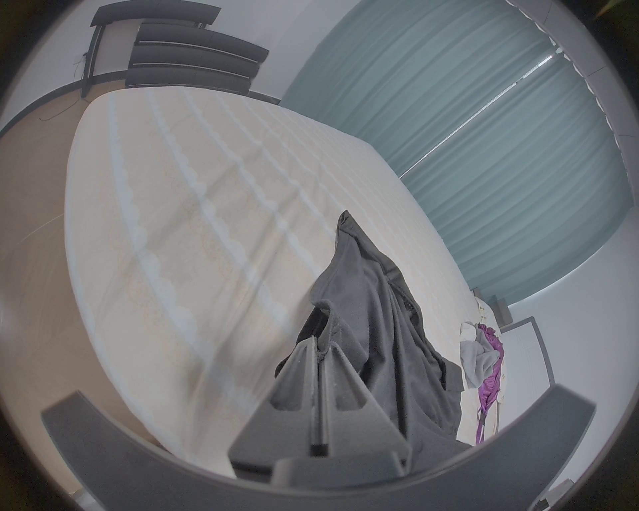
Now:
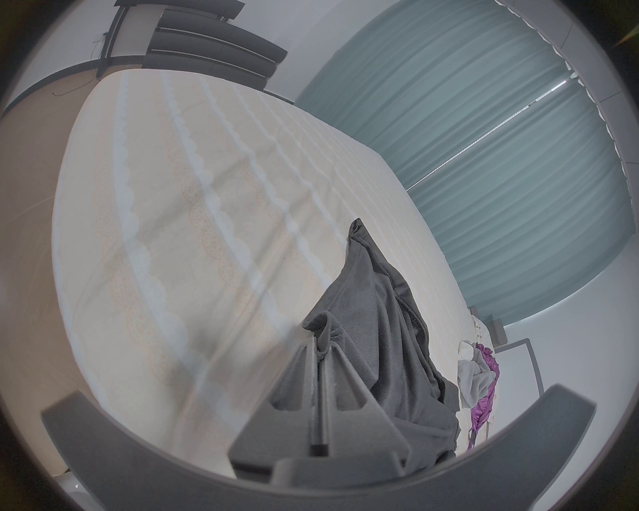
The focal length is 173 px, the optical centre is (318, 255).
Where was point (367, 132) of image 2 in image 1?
[356, 122]
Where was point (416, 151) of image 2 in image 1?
[407, 137]
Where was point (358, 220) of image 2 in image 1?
[346, 212]
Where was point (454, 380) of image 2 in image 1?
[457, 361]
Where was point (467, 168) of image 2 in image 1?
[459, 151]
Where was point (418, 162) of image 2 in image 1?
[409, 148]
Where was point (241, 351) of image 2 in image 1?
[243, 335]
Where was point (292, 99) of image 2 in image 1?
[278, 97]
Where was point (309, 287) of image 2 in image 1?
[300, 277]
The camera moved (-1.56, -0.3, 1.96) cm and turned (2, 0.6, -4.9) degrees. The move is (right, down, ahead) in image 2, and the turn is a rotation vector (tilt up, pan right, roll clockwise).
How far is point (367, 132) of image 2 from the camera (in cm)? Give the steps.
In image 1: (356, 122)
Lens distortion: too large to triangulate
Depth by eye: about 136.2 cm
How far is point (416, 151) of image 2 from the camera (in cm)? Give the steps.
In image 1: (407, 137)
Lens distortion: too large to triangulate
Depth by eye: about 119.7 cm
